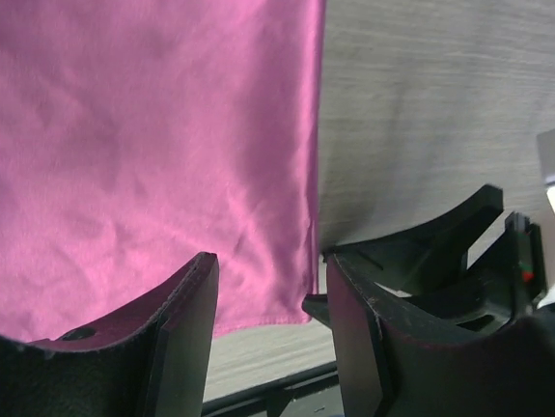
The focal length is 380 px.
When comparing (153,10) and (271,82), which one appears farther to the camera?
(271,82)

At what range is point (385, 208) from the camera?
292mm

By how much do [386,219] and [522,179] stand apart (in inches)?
6.52

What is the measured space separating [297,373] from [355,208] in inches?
6.91

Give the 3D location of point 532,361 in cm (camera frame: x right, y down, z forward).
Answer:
(2.5, 1.5, 3.6)

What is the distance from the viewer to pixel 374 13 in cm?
20.9

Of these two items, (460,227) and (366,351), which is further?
(460,227)

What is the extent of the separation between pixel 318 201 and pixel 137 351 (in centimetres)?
20.1

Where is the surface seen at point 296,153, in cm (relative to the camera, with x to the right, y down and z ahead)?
(1.2, -3.3, 23.0)

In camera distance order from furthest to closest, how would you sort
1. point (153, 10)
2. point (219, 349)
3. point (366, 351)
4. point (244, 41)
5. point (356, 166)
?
point (219, 349)
point (356, 166)
point (244, 41)
point (153, 10)
point (366, 351)

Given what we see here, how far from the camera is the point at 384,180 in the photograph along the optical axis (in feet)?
0.907

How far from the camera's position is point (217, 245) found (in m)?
0.238

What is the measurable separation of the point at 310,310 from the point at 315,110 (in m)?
0.126

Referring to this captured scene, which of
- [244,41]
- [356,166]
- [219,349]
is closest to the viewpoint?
[244,41]

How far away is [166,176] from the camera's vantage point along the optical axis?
201 mm

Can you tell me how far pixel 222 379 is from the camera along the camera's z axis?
30.4 centimetres

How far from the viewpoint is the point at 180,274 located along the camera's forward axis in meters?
0.119

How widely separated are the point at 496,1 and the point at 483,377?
277mm

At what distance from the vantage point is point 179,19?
0.554 ft

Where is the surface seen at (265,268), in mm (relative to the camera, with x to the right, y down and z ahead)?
(-8, 42, 265)

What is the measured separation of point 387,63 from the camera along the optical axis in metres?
0.228

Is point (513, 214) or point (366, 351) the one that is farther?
point (513, 214)
